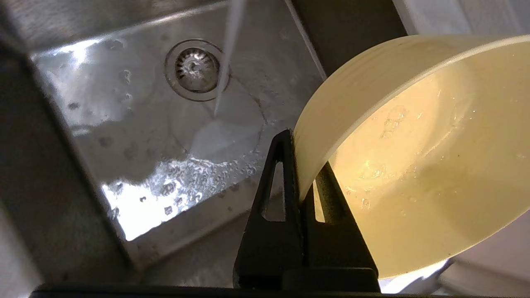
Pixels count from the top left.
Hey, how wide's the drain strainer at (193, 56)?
96 millimetres
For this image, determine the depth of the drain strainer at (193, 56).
499 millimetres
